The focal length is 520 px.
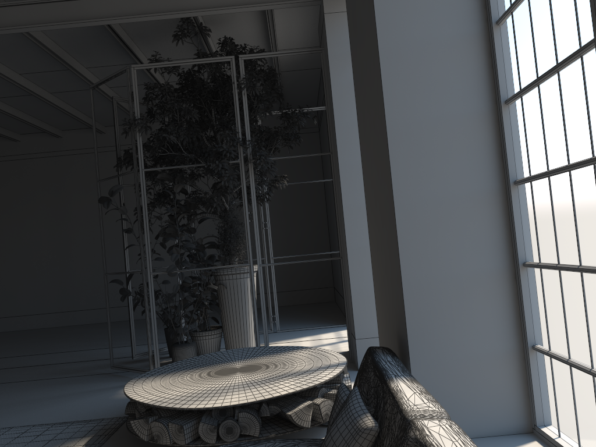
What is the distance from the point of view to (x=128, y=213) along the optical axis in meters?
11.4

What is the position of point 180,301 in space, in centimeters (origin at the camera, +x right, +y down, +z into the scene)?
(-143, 94, 624)

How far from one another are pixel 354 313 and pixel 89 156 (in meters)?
8.55

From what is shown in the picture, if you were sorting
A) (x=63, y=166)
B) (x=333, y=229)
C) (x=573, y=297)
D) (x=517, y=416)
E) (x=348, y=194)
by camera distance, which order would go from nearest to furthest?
(x=573, y=297)
(x=517, y=416)
(x=348, y=194)
(x=333, y=229)
(x=63, y=166)

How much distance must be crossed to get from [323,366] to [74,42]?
227 inches

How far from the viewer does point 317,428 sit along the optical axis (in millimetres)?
3625

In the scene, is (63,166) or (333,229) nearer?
(333,229)

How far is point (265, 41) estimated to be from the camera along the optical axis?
7588 millimetres

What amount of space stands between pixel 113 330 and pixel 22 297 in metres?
2.93

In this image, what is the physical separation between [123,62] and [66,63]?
83cm

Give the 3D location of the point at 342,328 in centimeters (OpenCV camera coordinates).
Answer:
(66, 156, 769)

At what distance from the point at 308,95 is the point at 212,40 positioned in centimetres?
349

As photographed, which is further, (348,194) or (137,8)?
(137,8)

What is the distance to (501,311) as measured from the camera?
242 centimetres

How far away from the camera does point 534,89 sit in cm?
215

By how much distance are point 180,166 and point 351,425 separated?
4.12 meters

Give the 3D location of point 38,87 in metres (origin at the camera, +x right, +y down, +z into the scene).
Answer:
(-4.31, -2.26, 8.58)

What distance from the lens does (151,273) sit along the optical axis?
18.1 feet

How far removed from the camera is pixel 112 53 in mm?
7537

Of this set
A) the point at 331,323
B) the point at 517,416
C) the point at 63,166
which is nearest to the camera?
the point at 517,416

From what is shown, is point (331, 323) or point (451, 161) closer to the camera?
point (451, 161)

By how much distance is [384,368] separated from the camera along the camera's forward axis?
7.25 feet

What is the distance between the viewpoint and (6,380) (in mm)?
6172
